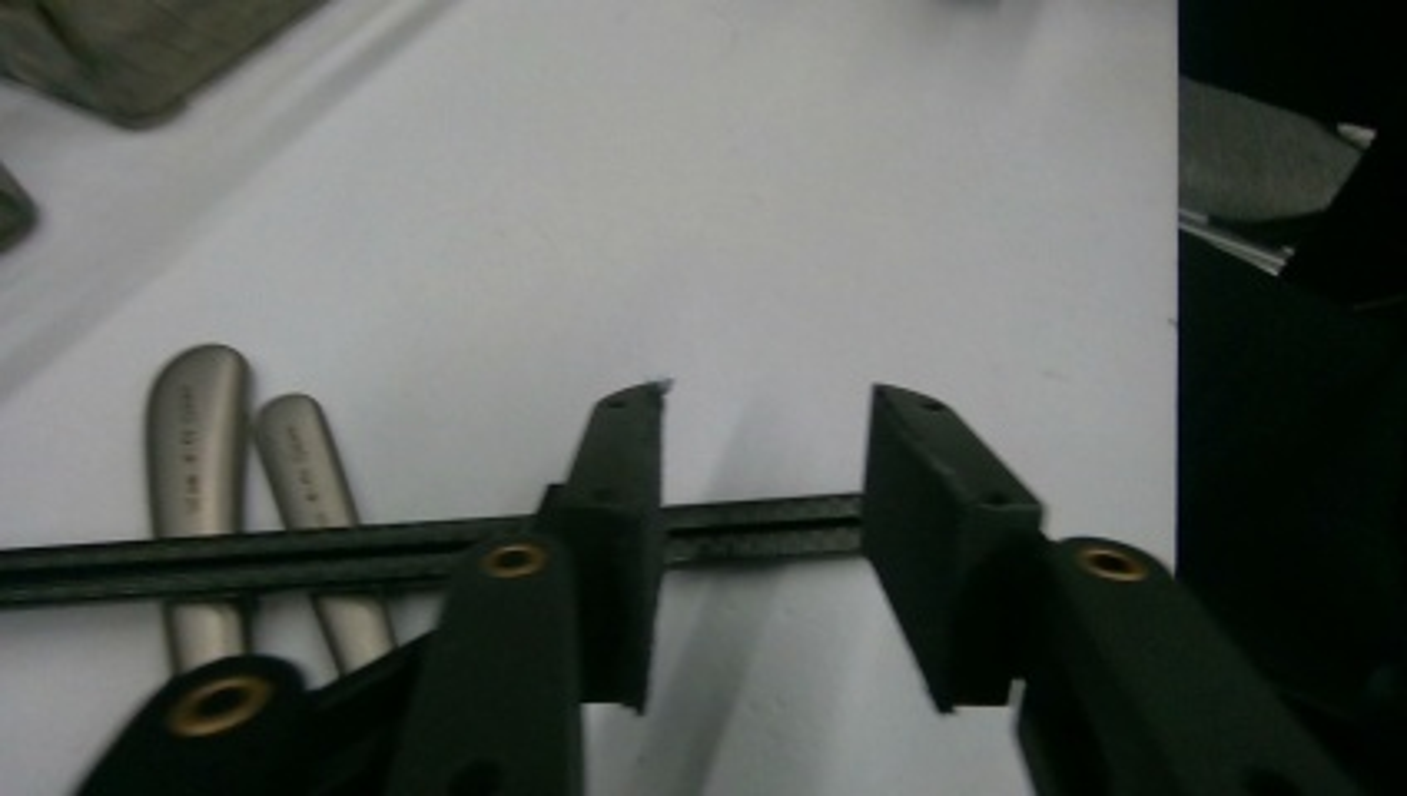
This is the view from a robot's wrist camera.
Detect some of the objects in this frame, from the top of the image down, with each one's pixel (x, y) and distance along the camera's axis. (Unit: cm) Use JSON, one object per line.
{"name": "grey fabric object", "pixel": [1242, 160], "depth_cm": 124.0}
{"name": "silver metal utensil handle", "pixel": [197, 402], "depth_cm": 14.3}
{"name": "silver metal utensil handle", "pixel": [293, 436], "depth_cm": 14.4}

